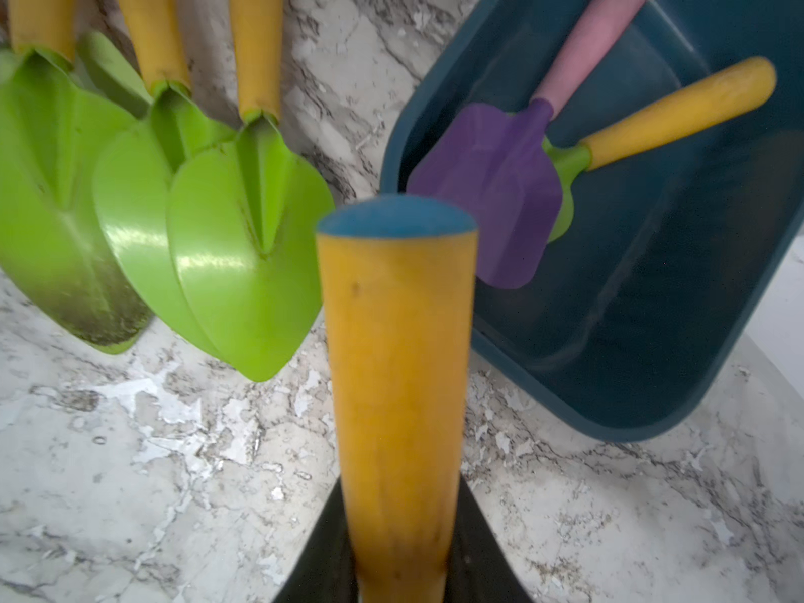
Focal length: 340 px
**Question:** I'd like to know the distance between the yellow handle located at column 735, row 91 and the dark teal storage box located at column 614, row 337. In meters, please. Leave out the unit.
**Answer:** 0.131

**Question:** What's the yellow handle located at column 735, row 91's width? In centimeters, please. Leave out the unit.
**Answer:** 2.2

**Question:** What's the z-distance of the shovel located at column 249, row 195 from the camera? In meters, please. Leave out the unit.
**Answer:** 0.142

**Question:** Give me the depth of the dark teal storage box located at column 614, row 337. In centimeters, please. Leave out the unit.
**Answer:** 18.7

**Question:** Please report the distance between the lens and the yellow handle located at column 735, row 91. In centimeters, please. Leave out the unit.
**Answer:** 17.3

